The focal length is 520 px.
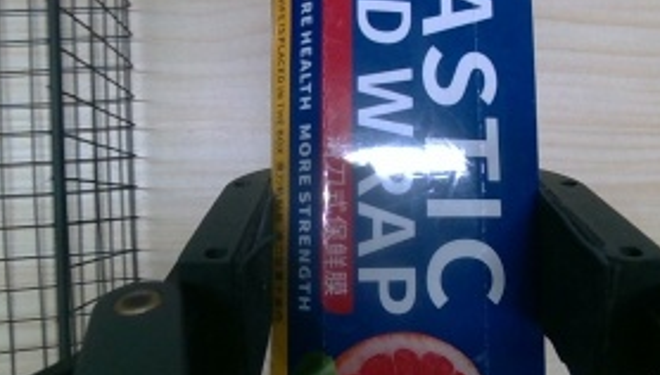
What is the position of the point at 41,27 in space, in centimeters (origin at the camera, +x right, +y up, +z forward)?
(-12.4, 6.9, 22.5)

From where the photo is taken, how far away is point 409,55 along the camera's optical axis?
0.291 ft

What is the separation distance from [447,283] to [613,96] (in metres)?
0.20

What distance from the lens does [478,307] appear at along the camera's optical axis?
8.5 centimetres

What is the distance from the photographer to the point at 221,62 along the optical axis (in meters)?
0.23

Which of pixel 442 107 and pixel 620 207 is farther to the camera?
pixel 620 207

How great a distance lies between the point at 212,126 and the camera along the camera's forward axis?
22.7cm

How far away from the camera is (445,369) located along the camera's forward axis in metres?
0.08

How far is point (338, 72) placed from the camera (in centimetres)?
8.7

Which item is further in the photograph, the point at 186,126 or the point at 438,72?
the point at 186,126

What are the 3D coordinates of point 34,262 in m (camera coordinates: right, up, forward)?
(-0.125, -0.032, 0.223)

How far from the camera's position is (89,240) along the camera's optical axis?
223mm

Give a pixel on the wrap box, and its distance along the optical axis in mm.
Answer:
(407,176), 86 mm

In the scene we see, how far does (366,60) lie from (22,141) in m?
0.19

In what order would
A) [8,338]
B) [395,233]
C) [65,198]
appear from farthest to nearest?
1. [8,338]
2. [65,198]
3. [395,233]

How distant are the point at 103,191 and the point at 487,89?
184mm

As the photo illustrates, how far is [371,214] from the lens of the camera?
0.09 m
